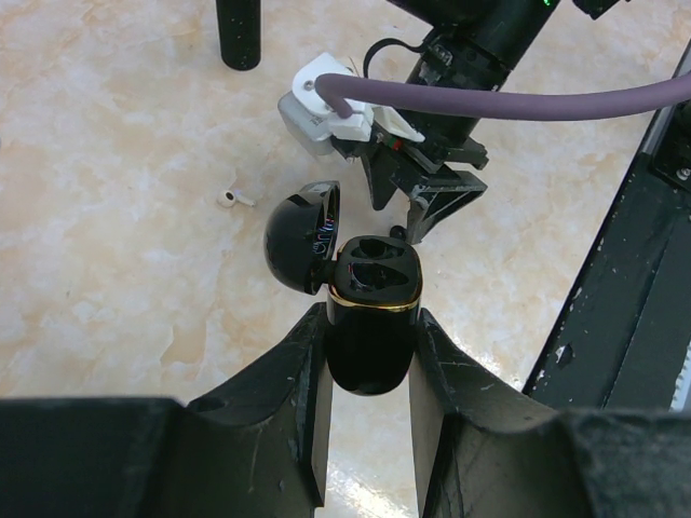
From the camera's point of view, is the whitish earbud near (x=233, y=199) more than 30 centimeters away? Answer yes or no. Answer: Yes
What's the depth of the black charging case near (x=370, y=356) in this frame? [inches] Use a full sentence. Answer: The distance between the lens and the black charging case near (x=370, y=356) is 4.3 inches.
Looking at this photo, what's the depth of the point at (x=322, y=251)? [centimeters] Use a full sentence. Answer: The point at (x=322, y=251) has a depth from the camera of 10.7 centimeters.
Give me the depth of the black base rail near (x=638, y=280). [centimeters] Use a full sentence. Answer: The black base rail near (x=638, y=280) appears at a camera distance of 44.0 centimeters.
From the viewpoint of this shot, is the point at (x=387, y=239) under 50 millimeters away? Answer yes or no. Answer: No
